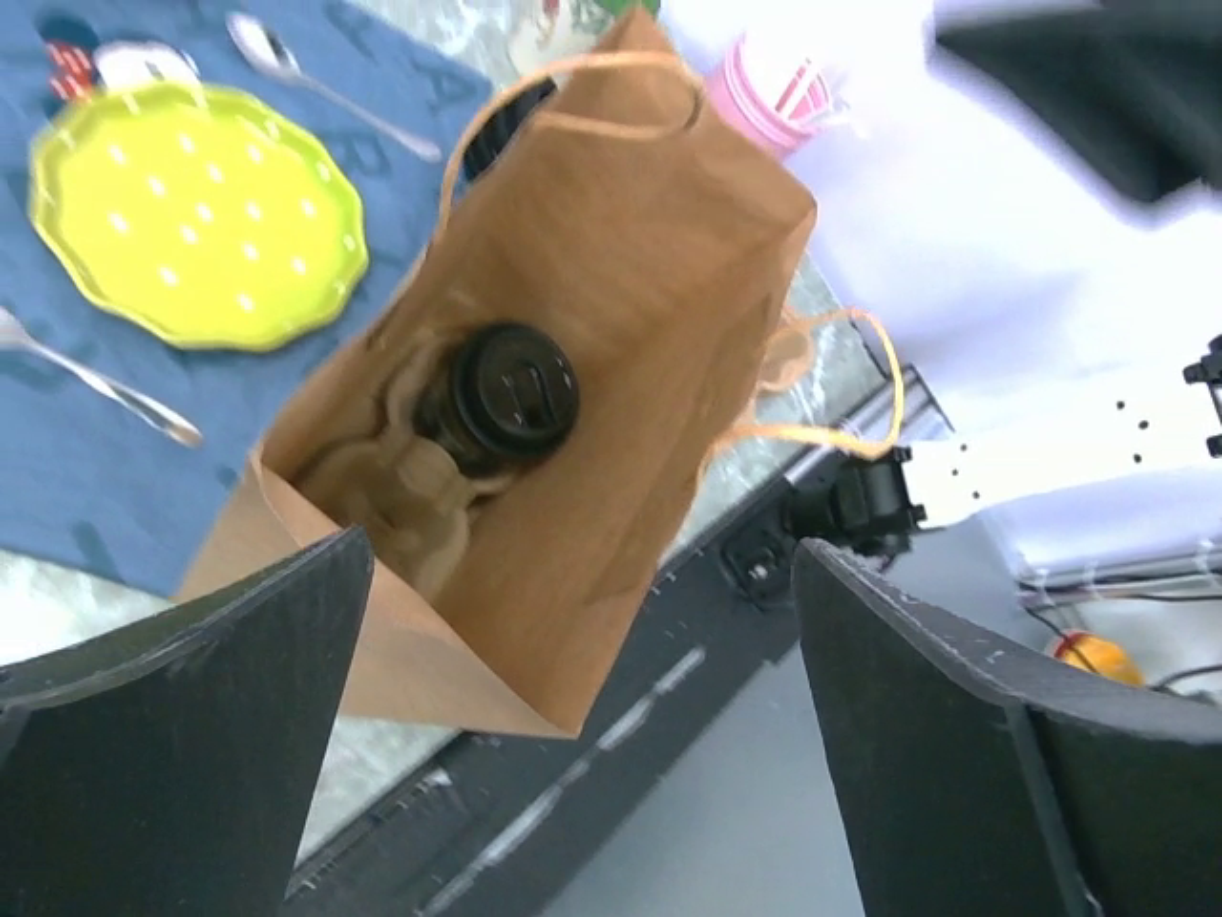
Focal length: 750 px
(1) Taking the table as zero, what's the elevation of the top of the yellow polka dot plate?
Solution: about 2.4 centimeters
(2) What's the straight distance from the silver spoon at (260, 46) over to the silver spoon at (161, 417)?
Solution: about 29.8 centimeters
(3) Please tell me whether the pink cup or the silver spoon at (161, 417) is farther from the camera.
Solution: the pink cup
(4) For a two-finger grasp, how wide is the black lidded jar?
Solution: about 8.6 centimeters
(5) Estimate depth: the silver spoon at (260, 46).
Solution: about 55.1 centimeters
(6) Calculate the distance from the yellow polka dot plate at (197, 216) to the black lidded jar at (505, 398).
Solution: about 25.2 centimeters
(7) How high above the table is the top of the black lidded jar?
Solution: about 12.4 centimeters
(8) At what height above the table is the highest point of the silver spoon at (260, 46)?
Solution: about 1.9 centimeters
